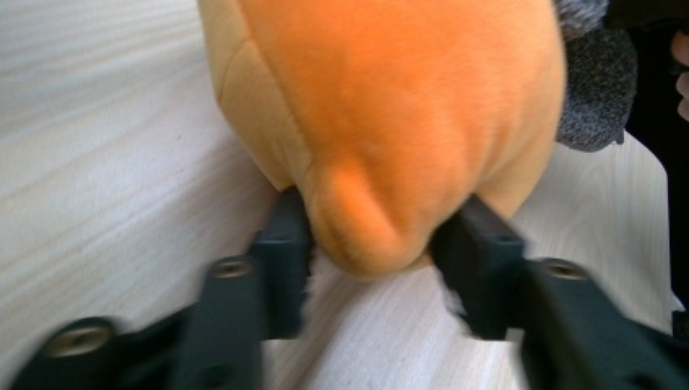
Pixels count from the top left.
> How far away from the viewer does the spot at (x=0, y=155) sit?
11.4 centimeters
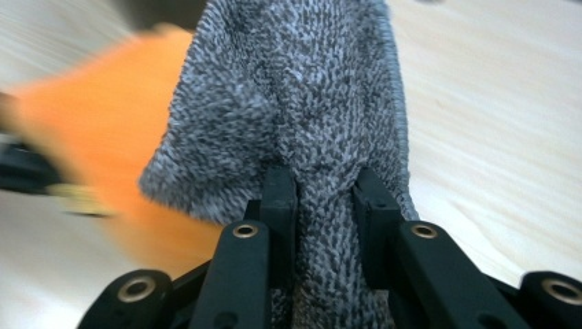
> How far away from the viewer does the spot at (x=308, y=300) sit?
7.9 centimeters
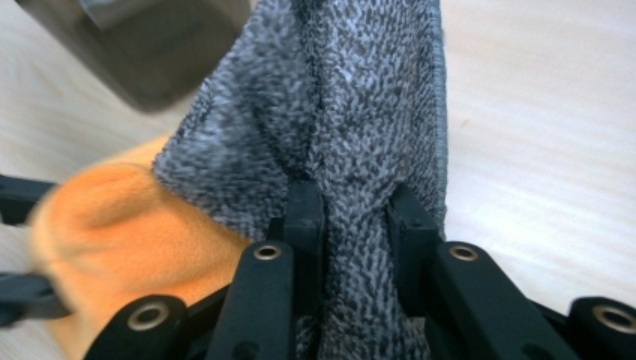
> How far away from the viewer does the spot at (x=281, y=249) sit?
7.1 centimeters
